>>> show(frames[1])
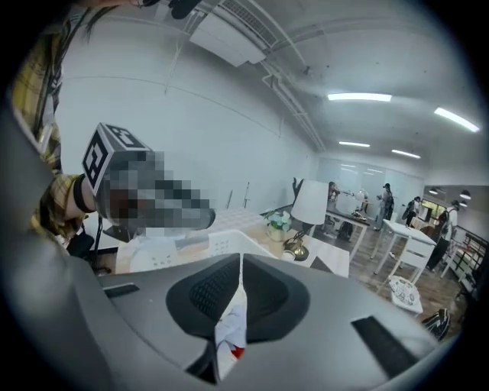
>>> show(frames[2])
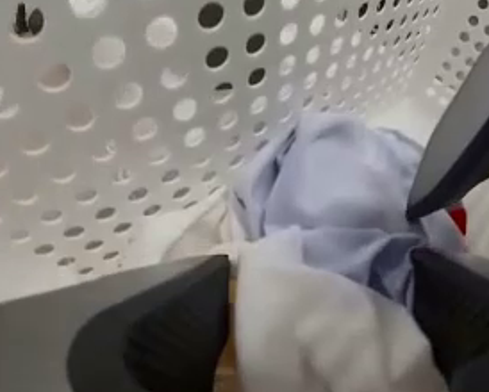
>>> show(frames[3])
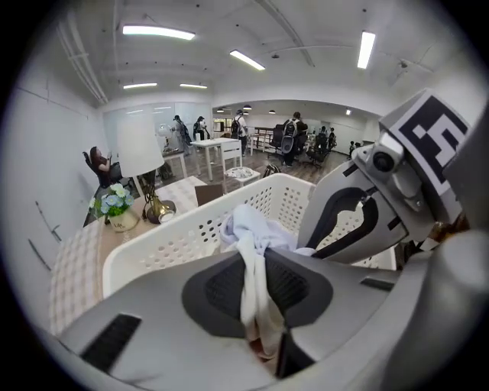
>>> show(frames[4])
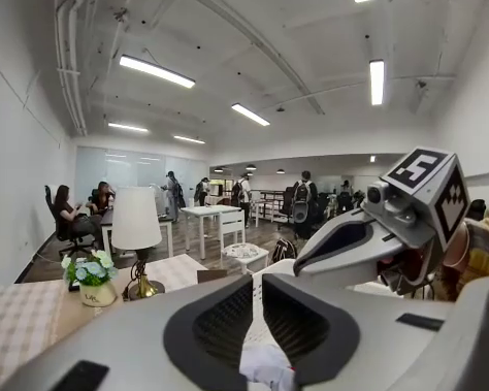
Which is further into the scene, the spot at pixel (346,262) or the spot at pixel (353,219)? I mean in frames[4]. spot at pixel (353,219)
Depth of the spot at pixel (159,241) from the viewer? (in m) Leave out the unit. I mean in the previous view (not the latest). 0.13
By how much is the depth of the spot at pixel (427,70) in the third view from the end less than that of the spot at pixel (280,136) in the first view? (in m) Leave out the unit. 2.42
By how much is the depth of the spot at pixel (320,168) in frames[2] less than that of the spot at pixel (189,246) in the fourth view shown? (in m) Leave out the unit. 2.58
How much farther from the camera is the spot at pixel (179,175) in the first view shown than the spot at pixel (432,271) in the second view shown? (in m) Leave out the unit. 1.29
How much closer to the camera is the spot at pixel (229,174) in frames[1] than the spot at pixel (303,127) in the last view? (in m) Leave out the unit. 1.99
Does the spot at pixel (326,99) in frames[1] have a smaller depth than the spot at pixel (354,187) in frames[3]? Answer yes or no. No.
